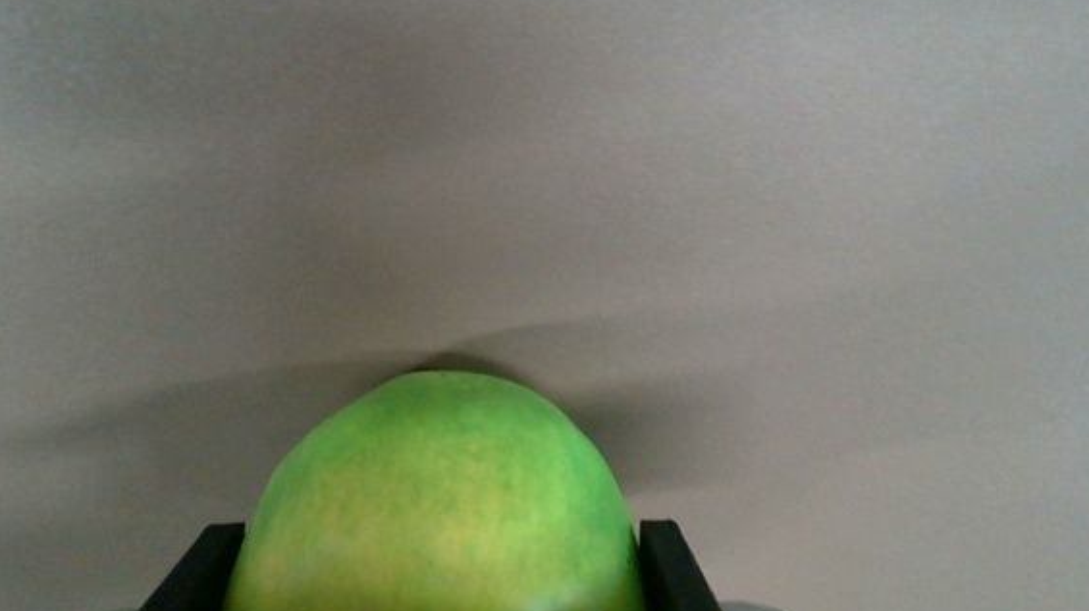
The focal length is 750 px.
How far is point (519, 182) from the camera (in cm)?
14.6
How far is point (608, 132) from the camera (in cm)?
14.2
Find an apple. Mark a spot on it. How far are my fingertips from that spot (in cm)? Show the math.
Where the fingertips would meet: at (442, 542), depth: about 16.4 cm
Apple: at (438, 561), depth: about 11.5 cm
Forward = object depth - fingertip depth = 11.5 - 16.4 = -4.9 cm
Right of the fingertips: about 0.3 cm
Down from the fingertips: about -1.5 cm
Straight-line distance = sqrt(forward^2 + right^2 + down^2) = sqrt((-4.9)^2 + 0.3^2 + (-1.5)^2) = 5.1 cm
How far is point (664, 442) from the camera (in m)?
0.18
